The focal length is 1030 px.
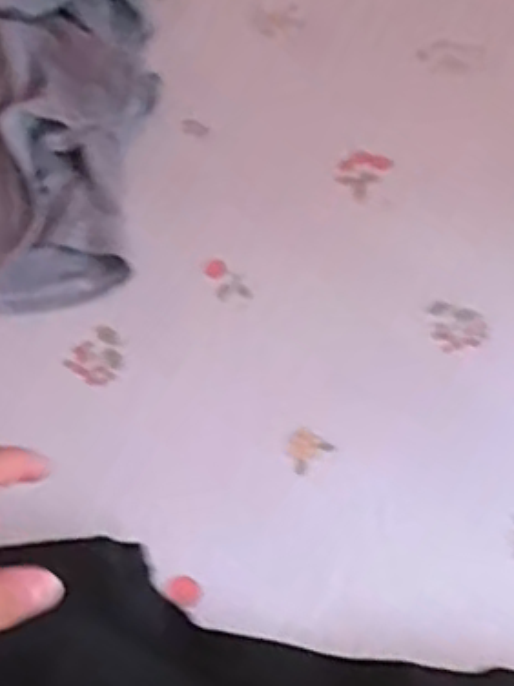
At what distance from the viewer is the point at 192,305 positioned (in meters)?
0.549

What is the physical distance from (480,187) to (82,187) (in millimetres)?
223

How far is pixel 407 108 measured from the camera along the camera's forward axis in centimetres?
65.0

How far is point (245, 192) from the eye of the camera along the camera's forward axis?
1.964ft

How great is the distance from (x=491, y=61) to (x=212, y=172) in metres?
0.198

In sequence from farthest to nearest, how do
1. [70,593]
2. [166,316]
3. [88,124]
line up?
[88,124], [166,316], [70,593]

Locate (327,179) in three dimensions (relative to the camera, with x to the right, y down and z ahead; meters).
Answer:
(0.039, -0.092, 0.613)

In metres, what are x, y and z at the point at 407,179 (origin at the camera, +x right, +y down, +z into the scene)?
(0.085, -0.092, 0.616)

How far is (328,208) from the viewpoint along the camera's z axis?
598 mm

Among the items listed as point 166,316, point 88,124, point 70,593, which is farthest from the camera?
point 88,124

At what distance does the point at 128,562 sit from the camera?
1.431 ft

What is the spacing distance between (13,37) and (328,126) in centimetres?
19.6

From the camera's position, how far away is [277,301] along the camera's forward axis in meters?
0.558

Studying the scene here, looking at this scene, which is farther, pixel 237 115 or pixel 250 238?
pixel 237 115

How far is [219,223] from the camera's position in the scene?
1.915 feet

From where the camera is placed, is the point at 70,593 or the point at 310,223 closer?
the point at 70,593

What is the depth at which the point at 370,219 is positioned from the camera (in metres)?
0.596

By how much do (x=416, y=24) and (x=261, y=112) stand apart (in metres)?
0.128

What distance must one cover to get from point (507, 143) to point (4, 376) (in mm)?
321

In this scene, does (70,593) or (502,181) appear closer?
(70,593)

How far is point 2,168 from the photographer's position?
0.580m

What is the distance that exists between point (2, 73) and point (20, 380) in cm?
20.9

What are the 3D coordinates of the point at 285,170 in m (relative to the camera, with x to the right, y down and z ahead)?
(0.015, -0.098, 0.613)
